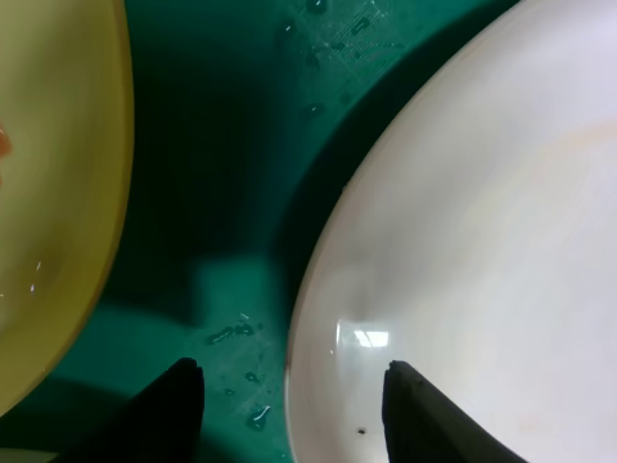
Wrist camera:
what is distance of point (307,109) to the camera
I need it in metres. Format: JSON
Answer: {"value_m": 0.093}
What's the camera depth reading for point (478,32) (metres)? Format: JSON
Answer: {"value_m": 0.092}
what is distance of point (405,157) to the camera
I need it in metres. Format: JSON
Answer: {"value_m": 0.094}
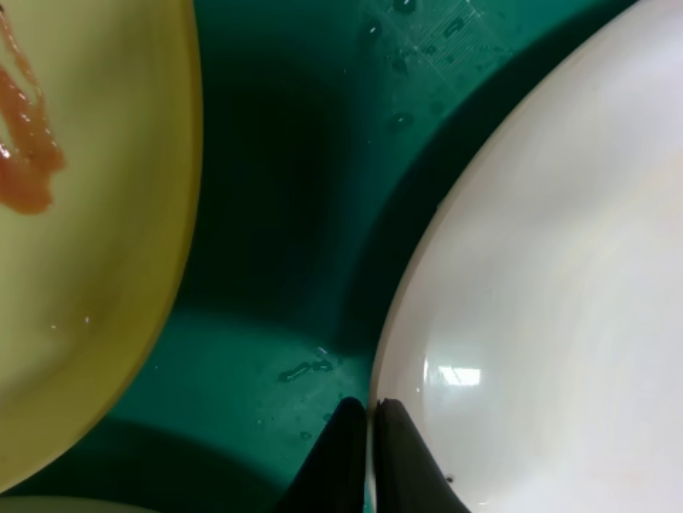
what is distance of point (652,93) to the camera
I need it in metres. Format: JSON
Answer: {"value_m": 0.082}
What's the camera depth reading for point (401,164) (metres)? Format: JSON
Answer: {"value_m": 0.095}
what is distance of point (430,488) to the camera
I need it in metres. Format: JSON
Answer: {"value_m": 0.060}
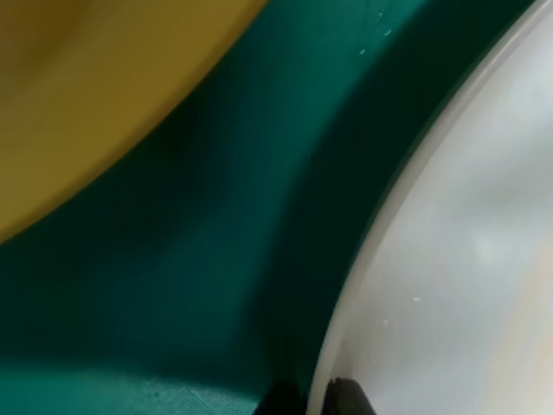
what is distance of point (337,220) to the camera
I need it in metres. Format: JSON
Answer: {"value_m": 0.089}
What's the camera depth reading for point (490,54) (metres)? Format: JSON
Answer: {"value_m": 0.082}
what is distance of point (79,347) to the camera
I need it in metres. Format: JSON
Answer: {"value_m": 0.093}
